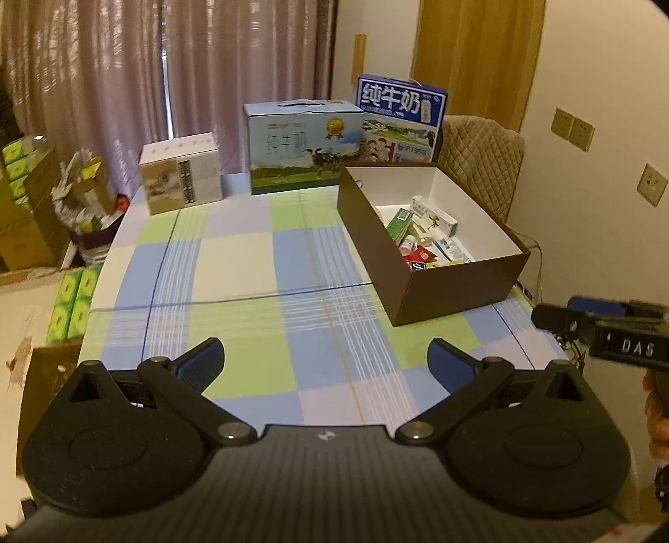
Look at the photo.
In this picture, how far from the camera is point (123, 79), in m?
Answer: It's 1.068 m away.
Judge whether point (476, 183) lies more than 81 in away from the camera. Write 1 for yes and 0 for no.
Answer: 0
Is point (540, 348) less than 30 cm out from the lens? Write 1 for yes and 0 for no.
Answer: 0
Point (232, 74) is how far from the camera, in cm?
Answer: I'd estimate 128.3 cm.
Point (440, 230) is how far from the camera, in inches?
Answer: It's about 24.6 in away.
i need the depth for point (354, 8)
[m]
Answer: Approximately 0.946 m.
